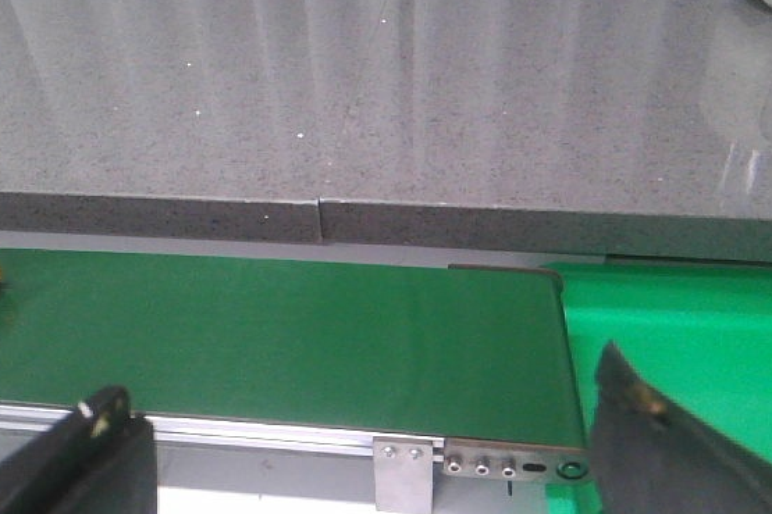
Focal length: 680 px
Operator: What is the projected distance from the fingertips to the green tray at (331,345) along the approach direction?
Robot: 0.285m.
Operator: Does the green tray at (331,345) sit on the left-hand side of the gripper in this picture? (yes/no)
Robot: yes
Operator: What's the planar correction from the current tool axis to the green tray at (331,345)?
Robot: 0.019m left; 0.143m down.
